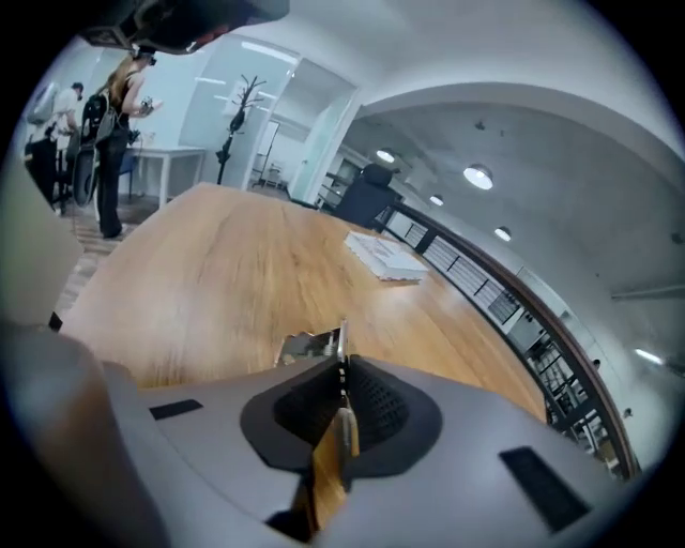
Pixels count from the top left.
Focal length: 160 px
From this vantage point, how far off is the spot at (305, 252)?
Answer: 31.9 centimetres
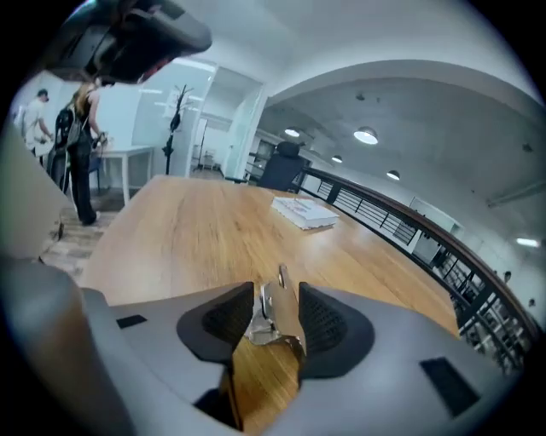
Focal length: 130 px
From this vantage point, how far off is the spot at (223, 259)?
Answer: 19.7 centimetres
